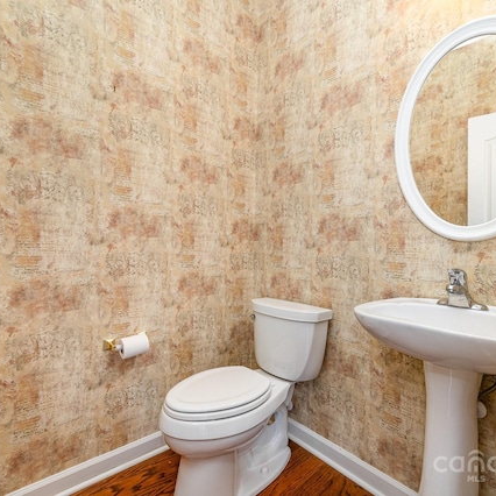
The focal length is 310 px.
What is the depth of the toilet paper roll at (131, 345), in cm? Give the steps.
Opposite edges: (116, 349), (148, 339)
Real size ≈ 15.6 cm
Size in the image = √((148 − 116)² + (349 − 339)²) = 34 px
Distance = focal length × real size / size in the image = 310 × 15.6 / 34 = 142.2 cm
